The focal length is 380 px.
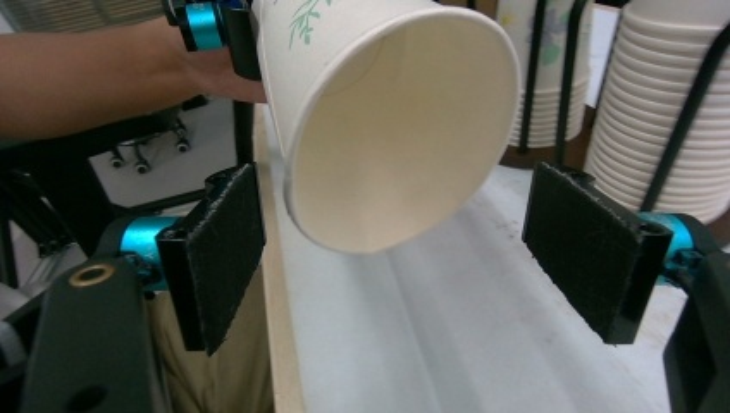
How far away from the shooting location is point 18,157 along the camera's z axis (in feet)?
1.199

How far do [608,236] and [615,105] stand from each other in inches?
6.02

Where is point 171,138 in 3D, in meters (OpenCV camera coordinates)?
(-1.144, -0.400, 2.208)

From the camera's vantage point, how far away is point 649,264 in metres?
0.068

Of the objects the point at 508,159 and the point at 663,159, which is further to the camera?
the point at 508,159

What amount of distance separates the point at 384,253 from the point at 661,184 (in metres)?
0.150

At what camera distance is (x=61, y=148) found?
373 mm

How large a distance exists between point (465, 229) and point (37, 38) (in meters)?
0.360

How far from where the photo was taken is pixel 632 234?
69 mm

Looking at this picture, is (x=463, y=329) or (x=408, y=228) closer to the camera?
(x=408, y=228)

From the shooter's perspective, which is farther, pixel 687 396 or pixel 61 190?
pixel 61 190

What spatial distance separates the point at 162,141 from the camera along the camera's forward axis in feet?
7.213

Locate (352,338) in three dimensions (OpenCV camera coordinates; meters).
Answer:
(-0.007, 0.070, 0.199)

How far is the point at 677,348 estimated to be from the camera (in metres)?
0.067

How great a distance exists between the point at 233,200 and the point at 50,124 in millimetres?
350

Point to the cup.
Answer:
[396,128]

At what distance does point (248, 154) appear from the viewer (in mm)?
333

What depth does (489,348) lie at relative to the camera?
0.595 feet
